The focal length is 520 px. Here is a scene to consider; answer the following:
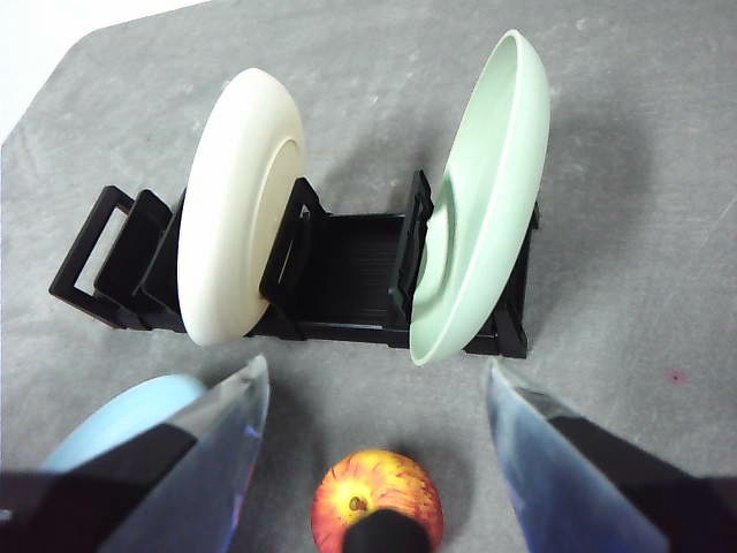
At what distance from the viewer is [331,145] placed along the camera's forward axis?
0.537 meters

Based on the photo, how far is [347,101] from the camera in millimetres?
562

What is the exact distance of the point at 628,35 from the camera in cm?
46.1

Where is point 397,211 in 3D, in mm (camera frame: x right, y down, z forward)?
(18, -57, 463)

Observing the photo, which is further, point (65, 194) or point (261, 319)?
point (65, 194)

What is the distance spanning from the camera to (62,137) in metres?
0.759

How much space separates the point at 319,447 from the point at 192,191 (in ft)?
0.669

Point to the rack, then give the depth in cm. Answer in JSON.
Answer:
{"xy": [347, 277], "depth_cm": 44.2}

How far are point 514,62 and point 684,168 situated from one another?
201mm

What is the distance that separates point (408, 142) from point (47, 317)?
1.414ft

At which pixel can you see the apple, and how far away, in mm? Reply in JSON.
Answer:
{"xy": [378, 494], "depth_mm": 282}

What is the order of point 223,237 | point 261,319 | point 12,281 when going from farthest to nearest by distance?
point 12,281
point 261,319
point 223,237

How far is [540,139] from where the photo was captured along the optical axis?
0.773 feet

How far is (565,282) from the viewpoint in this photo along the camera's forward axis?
0.371 m

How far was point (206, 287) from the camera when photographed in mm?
296

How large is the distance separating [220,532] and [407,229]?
10.63 inches

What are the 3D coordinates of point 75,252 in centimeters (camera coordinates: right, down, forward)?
(-27.8, -2.0, 47.9)

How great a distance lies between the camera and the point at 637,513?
7.2 centimetres

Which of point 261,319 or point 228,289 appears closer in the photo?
point 228,289
